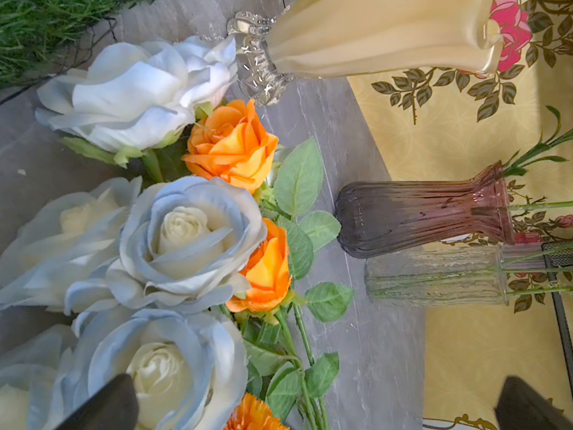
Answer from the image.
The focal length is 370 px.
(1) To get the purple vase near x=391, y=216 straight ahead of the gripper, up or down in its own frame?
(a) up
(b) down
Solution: (b) down
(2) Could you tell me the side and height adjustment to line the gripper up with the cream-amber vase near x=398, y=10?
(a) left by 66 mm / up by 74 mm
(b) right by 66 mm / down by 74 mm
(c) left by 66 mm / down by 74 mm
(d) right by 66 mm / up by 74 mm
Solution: (d) right by 66 mm / up by 74 mm
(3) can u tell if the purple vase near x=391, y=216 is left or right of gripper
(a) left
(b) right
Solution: (b) right
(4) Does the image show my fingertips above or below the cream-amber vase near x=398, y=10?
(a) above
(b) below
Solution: (b) below
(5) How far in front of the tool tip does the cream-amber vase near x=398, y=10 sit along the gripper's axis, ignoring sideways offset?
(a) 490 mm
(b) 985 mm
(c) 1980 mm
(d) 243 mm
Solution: (d) 243 mm
